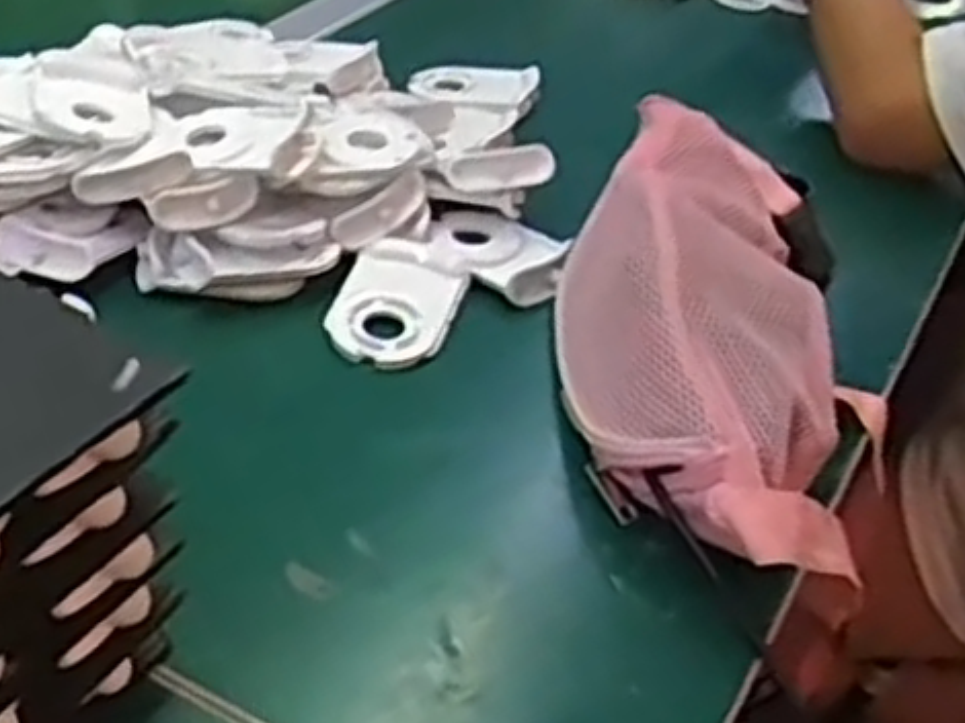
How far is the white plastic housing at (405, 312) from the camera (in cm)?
70.3
